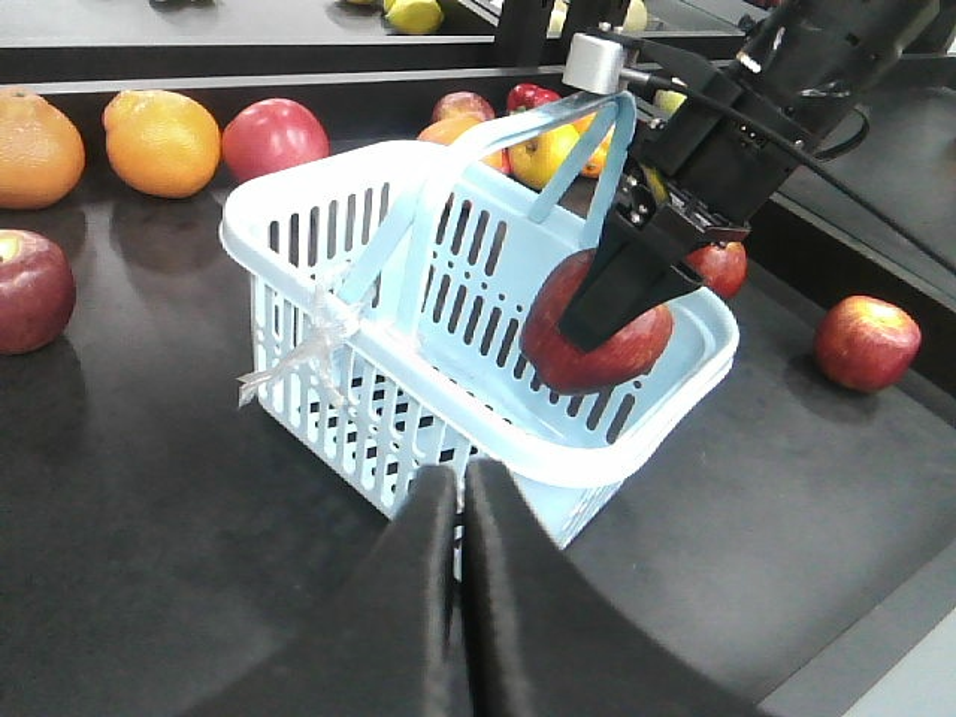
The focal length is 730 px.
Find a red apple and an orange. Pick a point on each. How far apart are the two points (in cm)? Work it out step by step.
Red apple: pixel (868, 339), depth: about 62.1 cm
Orange: pixel (41, 145), depth: about 58.7 cm
Offset in the image plane: about 69.3 cm
Depth offset = 62.1 - 58.7 = 3.4 cm
Straight-line distance = sqrt(offset in the image plane^2 + depth offset^2) = sqrt(69.3^2 + 3.4^2) = 69.4 cm
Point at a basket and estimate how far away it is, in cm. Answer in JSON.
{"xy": [453, 298], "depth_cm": 55.8}
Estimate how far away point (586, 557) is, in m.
0.463
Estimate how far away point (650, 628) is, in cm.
43.4
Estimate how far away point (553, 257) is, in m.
0.493
